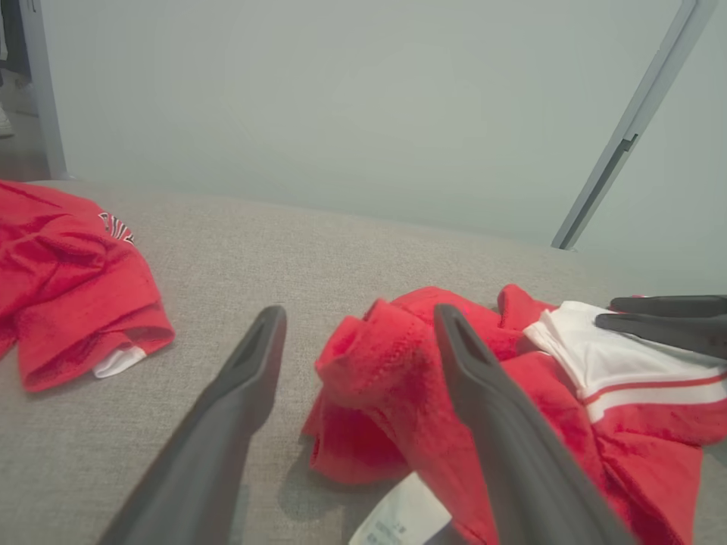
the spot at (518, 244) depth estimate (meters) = 0.444
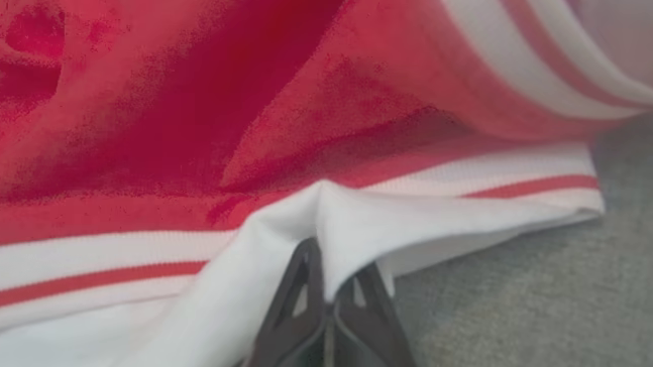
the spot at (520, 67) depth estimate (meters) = 0.083
